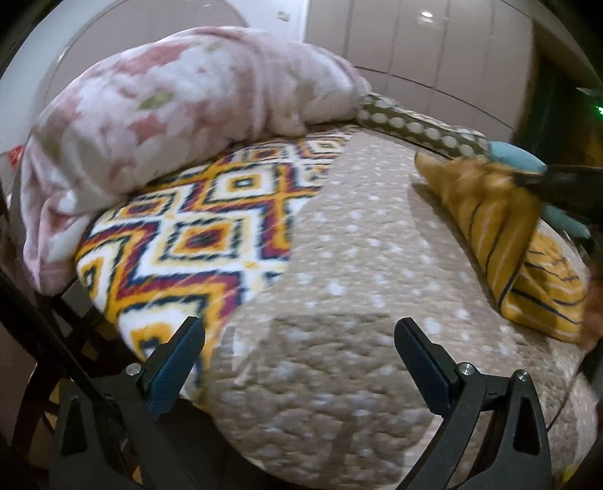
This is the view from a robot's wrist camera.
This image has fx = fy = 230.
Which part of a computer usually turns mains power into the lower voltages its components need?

The power supply unit

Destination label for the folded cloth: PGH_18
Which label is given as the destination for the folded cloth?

PGH_18

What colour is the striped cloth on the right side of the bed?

Yellow with dark stripes

please estimate depth for point (228, 137)
(in m)

The image puts point (228, 137) at a depth of 0.372 m.

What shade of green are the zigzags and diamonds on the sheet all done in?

They aren't green; they're mainly yellow, maroon, navy and white

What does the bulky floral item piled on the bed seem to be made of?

It seems to be made of soft, plush fabric.

